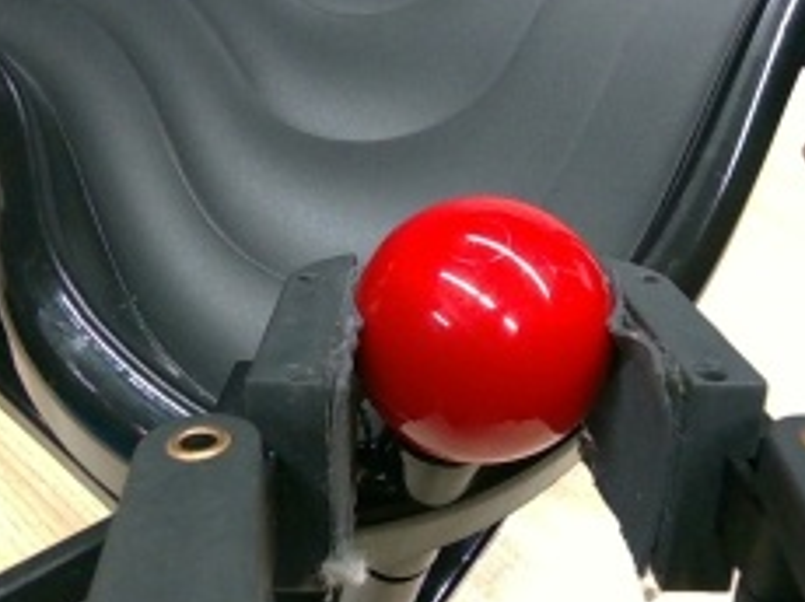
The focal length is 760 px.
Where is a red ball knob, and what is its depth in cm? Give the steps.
Location: (488, 330)
Endpoints: (486, 197), (486, 463)
Span in the image = 463 - 197 = 266 px
Actual span: about 3.1 cm
Distance = focal length * actual span / span in the image = 760 * 3.1 / 266 = 8.9 cm
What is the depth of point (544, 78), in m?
0.145
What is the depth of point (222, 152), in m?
0.151
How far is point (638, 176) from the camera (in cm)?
13.7
